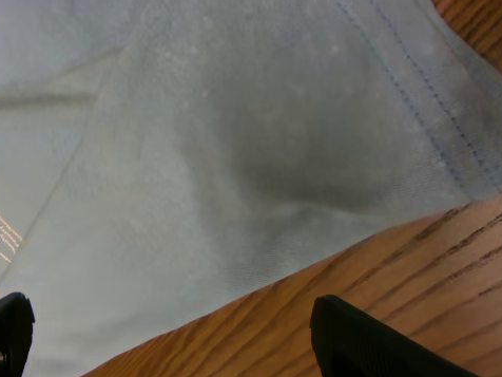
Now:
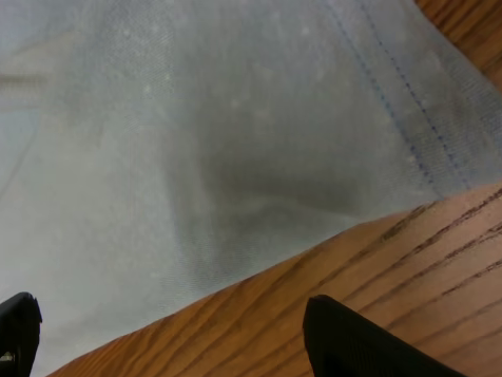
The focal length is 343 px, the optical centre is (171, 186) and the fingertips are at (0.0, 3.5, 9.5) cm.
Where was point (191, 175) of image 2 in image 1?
[227, 183]
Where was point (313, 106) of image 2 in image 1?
[343, 117]
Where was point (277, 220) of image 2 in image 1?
[309, 224]
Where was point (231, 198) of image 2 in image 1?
[264, 203]
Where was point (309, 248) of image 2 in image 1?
[341, 250]
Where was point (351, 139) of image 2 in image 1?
[381, 148]
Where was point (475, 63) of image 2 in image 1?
out of view
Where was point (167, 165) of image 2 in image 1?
[203, 174]
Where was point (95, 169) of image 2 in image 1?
[135, 179]
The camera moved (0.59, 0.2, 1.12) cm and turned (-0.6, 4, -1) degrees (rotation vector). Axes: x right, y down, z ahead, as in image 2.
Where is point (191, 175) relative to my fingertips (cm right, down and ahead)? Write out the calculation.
In image 1: (227, 183)
Lens distortion: small
With the camera's turn undone = (227, 183) rotated by (0.6, -4, 1) degrees = (203, 180)
Disparity in x = 203 - 191 = 12 px
Pixels from centre = 203 - 171 = 32 px
Depth = (focal length * move right - pixels from centre * move ahead) / disparity = (343 * 0.59 - 32 * 1.12) / 12 = (202.37 - 35.84) / 12 = 166.53 / 12 = 13.9 cm
Right of the camera = (x - centre x) * depth / focal length = (191 - 171) * 13.9 / 343 = 0.8 cm
Down from the camera = (y - centre y) * depth / focal length = (175 - 186) * 13.9 / 343 = -0.4 cm
Offset = (right, down, depth) - fingertips = (0.8, -0.4, 13.9) - (0.0, 3.5, 9.5) = (0.8, -3.9, 4.4) cm
Is that point where the fingertips would close? no
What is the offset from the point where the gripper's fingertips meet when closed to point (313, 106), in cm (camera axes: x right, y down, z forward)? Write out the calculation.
In image 1: (343, 117)
Lens distortion: small
With the camera's turn undone = (343, 117) rotated by (0.6, -4, 1) degrees = (315, 118)
Disparity in y = 118 - 106 = 12 px
Pixels from centre = 118 - 186 = -68 px
Depth = (focal length * move down - pixels from centre * move ahead) / disparity = (343 * 0.2 - (-68) * 1.12) / 12 = (68.6 - (-76.16)) / 12 = 144.76 / 12 = 12.1 cm
Right of the camera = (x - centre x) * depth / focal length = (313 - 171) * 12.1 / 343 = 5.0 cm
Down from the camera = (y - centre y) * depth / focal length = (106 - 186) * 12.1 / 343 = -2.8 cm
Offset = (right, down, depth) - fingertips = (5.0, -2.8, 12.1) - (0.0, 3.5, 9.5) = (5.0, -6.3, 2.6) cm
Is that point where the fingertips would close? no
